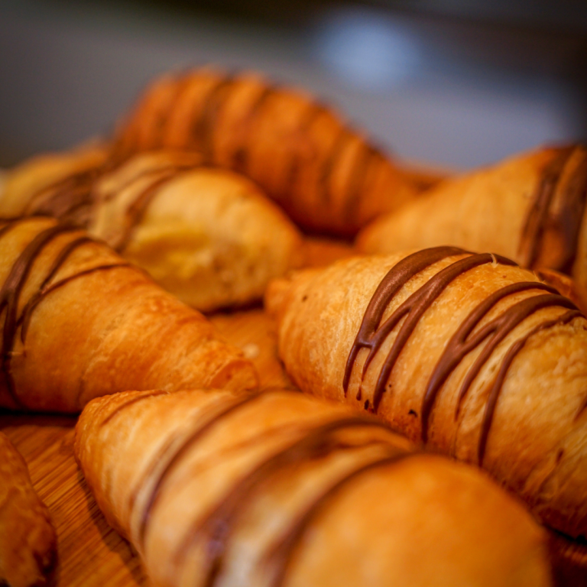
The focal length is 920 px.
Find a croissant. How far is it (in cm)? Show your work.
Pixel: (293, 497)
Edge pixels: (75, 451), (541, 546)
Apparent size = √((541 − 75)² + (546 − 451)²) = 476 px
Actual size ≈ 10.0 cm
Distance = focal length × actual size ÷ apparent size = 920 × 10.0 ÷ 476 = 19.3 cm
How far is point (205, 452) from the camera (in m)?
0.20
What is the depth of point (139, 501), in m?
0.21
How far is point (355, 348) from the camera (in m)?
0.24
